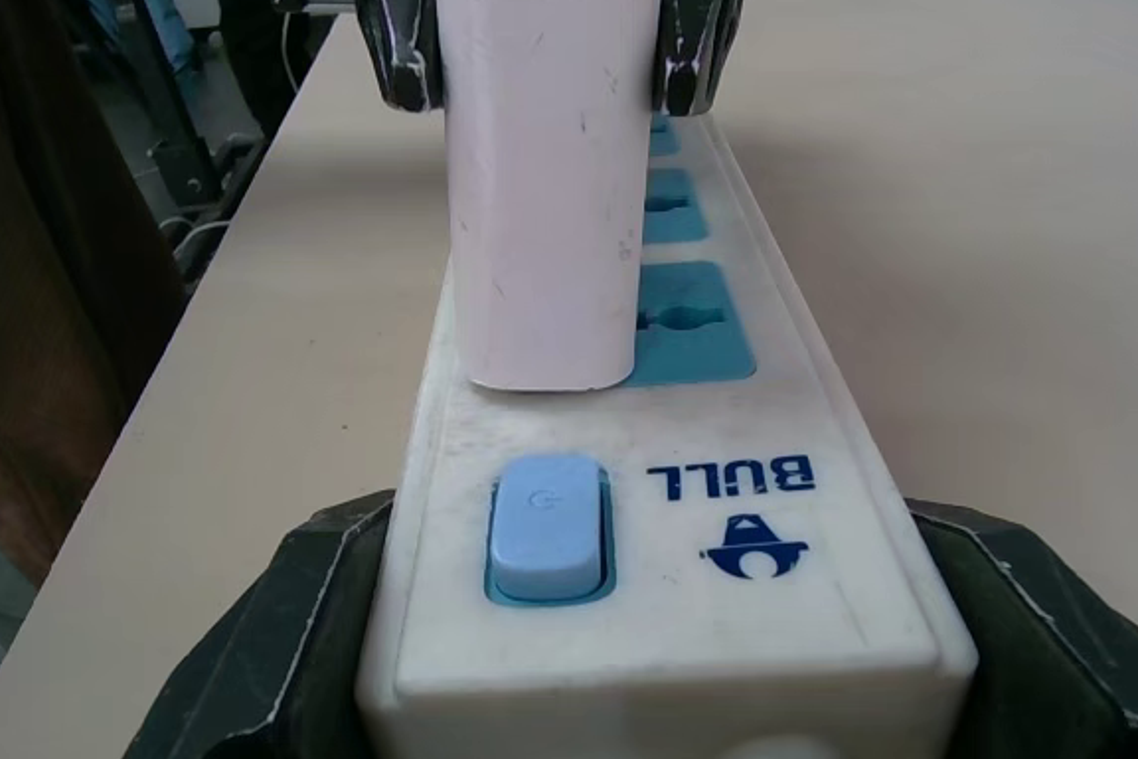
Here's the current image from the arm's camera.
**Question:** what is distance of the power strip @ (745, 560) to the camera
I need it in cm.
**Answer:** 7.7

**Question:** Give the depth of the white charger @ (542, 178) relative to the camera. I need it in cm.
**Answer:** 8.6

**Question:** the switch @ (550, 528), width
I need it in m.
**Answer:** 0.011

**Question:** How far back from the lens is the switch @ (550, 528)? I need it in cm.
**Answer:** 7.7

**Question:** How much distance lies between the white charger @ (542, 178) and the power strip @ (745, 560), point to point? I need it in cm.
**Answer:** 4.7

